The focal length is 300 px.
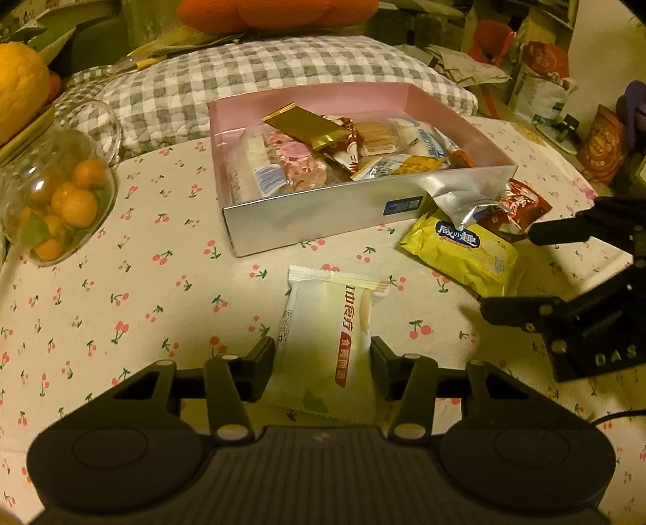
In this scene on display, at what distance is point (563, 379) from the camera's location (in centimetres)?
9.4

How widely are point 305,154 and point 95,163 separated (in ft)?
0.681

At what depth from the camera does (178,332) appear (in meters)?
0.171

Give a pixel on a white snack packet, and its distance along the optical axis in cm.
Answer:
(327,343), 14.7 cm

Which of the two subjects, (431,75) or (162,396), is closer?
(162,396)

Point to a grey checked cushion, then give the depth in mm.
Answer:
[259, 81], 291 mm

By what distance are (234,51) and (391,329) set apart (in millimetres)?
408

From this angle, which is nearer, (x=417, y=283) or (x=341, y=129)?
(x=417, y=283)

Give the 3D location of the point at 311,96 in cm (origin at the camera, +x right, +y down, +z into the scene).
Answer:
(-0.9, -20.6, 30.4)

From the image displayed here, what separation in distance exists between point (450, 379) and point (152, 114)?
0.360 m

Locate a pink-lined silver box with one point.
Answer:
[307, 218]

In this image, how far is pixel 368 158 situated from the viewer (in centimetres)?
26.5

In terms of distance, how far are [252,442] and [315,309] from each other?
102 millimetres

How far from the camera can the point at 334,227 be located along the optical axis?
208 millimetres

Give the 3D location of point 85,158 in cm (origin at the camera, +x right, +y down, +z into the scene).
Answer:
(-23.1, -11.4, 21.2)

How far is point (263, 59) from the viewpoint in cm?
30.0

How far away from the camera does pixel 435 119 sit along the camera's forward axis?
29.9 cm

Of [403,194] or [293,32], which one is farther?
[293,32]

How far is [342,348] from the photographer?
14.5cm

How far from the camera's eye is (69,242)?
0.666ft
